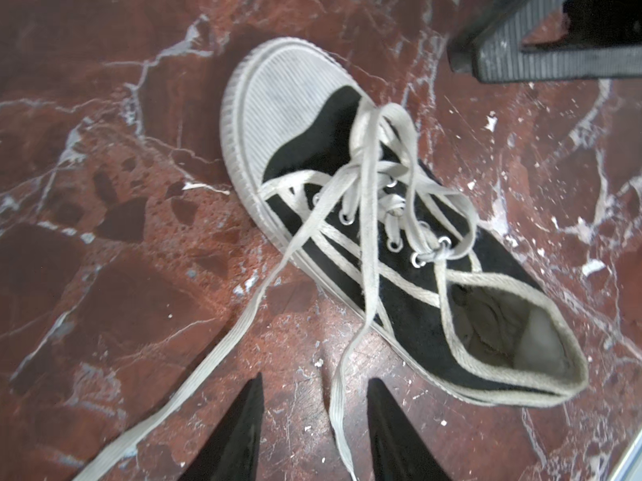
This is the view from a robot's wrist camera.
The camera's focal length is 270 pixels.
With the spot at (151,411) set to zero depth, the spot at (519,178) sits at 6.4 cm.
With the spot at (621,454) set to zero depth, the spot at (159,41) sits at -10.5 cm.
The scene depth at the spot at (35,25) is 14.4 cm.
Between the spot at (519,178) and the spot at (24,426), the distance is 36.9 cm.
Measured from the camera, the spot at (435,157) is 20.7 cm away.
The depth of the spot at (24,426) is 14.8 cm.
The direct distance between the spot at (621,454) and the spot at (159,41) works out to 50.0 cm.
